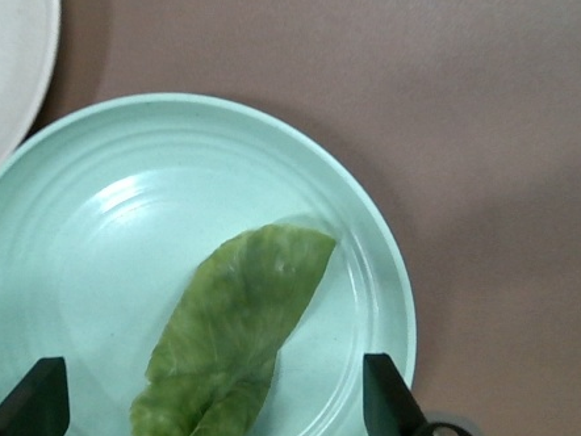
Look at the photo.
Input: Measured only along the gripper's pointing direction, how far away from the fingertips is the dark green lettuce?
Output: 1.5 inches forward.
